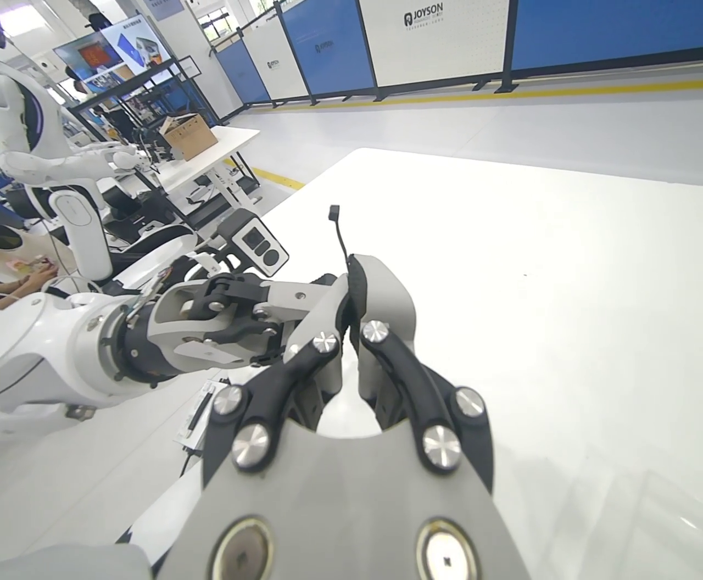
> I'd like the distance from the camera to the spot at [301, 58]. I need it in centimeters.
305 centimeters.
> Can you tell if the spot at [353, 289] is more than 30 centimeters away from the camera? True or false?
False.
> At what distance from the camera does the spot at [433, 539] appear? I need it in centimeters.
5 centimeters.
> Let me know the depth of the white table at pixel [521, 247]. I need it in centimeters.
33 centimeters.
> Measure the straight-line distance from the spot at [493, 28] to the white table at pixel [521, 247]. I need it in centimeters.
240 centimeters.
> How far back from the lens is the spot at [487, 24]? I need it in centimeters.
180 centimeters.
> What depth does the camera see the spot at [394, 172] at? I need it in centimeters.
53 centimeters.
